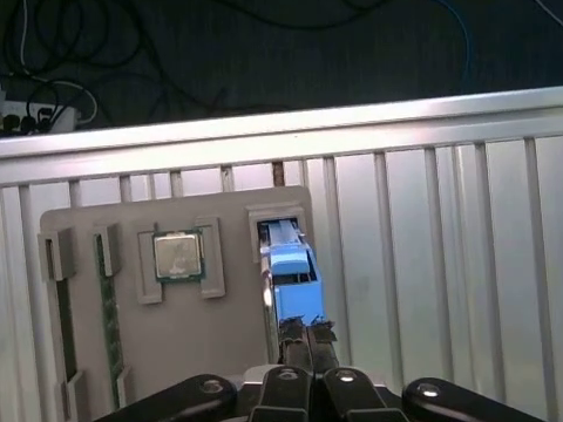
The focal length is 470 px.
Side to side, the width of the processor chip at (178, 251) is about 34 mm.
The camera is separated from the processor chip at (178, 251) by 339 mm.
